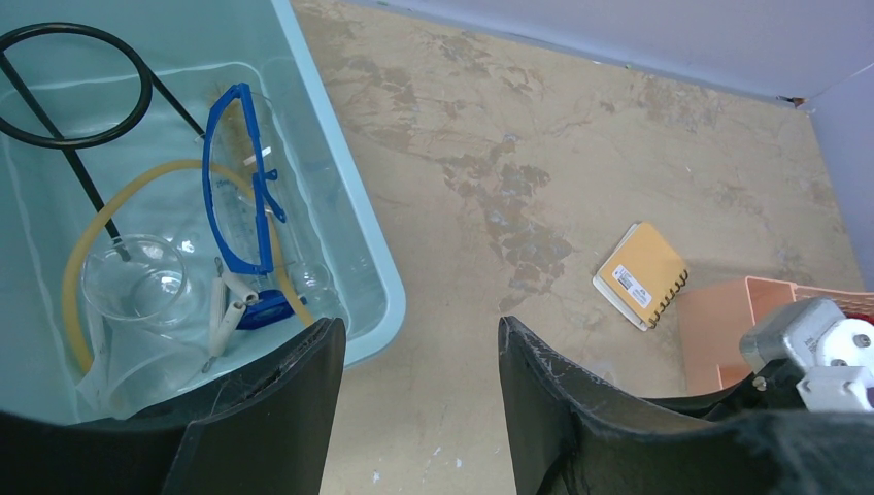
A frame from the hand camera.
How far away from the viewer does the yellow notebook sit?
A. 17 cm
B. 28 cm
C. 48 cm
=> C. 48 cm
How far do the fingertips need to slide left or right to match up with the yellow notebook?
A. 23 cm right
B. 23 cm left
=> A. 23 cm right
